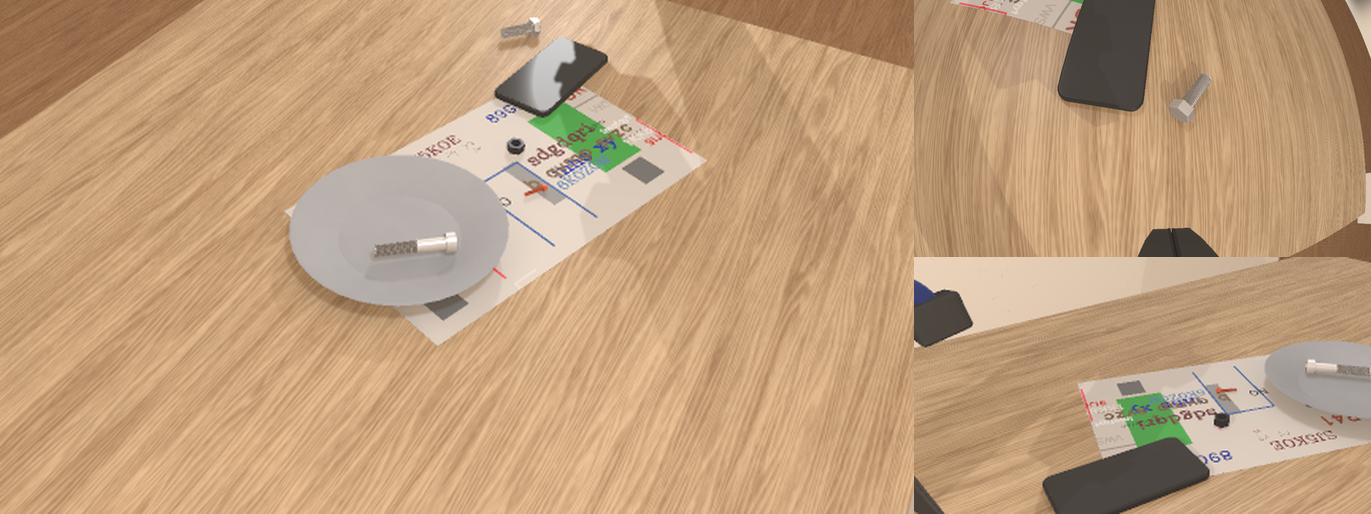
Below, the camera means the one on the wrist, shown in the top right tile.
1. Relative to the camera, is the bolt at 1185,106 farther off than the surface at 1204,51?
No
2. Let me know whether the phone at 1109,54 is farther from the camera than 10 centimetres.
Yes
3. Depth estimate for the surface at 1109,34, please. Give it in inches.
7 inches
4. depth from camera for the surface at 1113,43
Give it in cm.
18 centimetres
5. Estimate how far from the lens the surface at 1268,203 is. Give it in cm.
19 centimetres
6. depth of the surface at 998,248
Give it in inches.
5 inches
